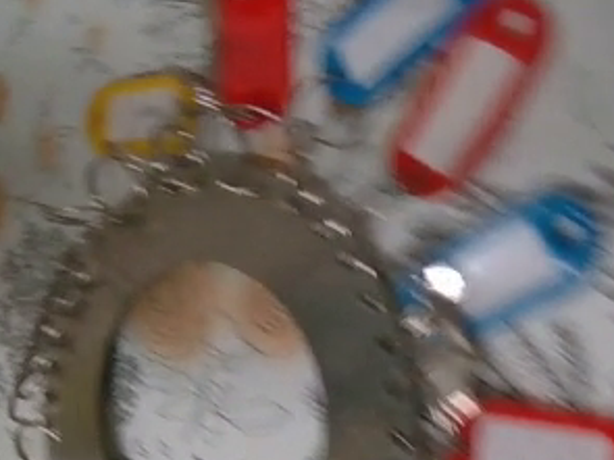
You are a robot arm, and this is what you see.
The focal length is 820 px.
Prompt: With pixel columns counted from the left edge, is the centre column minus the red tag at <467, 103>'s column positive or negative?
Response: negative

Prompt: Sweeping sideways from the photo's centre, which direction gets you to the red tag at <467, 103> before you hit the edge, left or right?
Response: right

